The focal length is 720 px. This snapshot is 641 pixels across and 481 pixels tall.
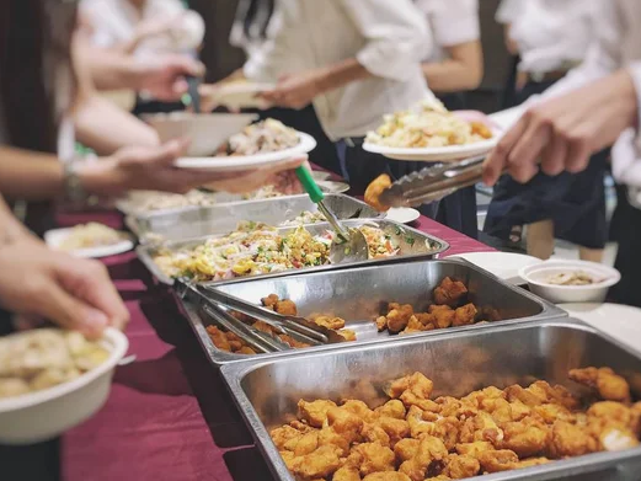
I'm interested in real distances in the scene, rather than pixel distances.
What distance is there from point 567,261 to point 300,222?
54 centimetres

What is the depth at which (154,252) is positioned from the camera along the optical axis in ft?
5.00

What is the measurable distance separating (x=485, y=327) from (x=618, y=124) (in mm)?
559

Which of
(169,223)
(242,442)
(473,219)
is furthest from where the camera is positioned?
(473,219)

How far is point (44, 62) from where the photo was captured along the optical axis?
0.67m

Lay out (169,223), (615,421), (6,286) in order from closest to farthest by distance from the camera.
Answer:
(6,286)
(615,421)
(169,223)

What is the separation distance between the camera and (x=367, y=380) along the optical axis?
1.33 meters

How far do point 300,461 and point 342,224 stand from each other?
2.01 ft

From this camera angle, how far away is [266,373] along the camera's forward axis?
1244mm

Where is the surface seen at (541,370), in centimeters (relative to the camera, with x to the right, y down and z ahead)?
(41, 24, 131)

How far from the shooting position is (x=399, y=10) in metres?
1.87

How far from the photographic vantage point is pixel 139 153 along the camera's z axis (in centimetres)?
78

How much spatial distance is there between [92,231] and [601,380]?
0.77 m

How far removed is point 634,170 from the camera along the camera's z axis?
1.09 meters

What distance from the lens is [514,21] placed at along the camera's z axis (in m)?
1.41

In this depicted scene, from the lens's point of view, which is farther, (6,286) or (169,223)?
(169,223)

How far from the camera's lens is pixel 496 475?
3.03ft

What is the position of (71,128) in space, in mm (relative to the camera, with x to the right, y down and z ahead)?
(-247, -111, 714)

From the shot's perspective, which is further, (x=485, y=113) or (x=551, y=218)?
(x=485, y=113)

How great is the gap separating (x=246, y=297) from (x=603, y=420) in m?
0.85

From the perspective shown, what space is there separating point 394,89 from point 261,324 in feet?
3.31

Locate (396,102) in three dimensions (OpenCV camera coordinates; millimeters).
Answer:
(231, -417, 2161)
